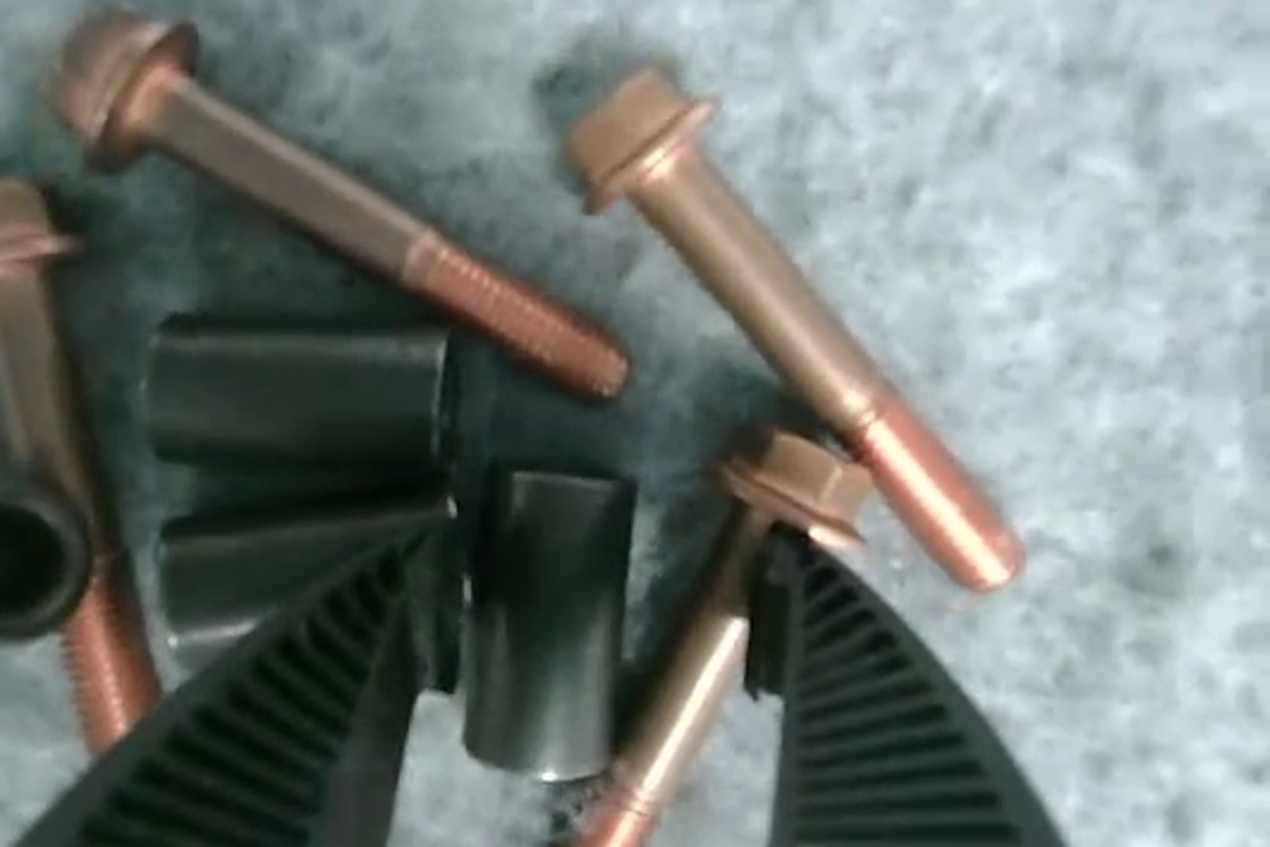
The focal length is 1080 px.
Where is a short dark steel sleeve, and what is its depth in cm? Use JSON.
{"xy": [546, 640], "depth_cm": 12.1}
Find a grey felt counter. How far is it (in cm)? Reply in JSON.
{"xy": [1079, 63], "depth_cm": 12.7}
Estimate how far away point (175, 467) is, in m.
0.132
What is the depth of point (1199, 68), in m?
0.127
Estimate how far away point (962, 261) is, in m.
0.129
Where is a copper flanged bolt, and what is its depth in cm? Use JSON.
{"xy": [685, 711], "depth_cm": 12.7}
